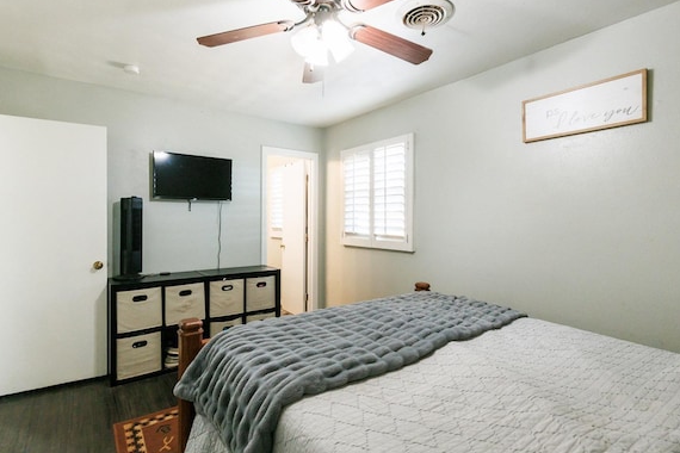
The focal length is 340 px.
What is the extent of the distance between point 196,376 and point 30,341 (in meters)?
1.90

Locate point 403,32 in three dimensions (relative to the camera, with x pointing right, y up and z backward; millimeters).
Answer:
(389, 1198, -2121)

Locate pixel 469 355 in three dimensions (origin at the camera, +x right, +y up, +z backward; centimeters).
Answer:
(54, -55, -149)

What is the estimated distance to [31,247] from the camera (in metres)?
2.45

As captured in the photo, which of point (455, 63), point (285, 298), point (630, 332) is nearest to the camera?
point (630, 332)

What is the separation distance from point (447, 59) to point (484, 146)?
28.2 inches

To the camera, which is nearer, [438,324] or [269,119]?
[438,324]

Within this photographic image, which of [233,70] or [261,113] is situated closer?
[233,70]

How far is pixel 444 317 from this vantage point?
190cm

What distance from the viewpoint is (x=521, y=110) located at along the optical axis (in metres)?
2.48

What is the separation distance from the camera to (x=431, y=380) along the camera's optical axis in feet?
4.20

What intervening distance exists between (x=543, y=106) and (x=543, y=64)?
284 mm

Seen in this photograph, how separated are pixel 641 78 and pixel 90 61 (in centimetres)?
355

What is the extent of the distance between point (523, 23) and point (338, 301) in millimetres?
3184

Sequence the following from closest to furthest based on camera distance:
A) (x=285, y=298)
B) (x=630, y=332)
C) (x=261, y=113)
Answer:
(x=630, y=332) < (x=261, y=113) < (x=285, y=298)

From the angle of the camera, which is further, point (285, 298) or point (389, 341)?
point (285, 298)

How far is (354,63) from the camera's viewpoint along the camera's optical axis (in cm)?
254

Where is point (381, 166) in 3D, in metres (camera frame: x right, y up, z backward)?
(0.41, 0.62, -3.54)

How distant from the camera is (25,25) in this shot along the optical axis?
1.96 metres

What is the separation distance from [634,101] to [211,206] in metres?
3.40

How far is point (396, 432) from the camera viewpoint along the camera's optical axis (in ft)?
3.18

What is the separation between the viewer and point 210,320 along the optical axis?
10.3ft

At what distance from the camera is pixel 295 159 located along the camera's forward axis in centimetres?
464
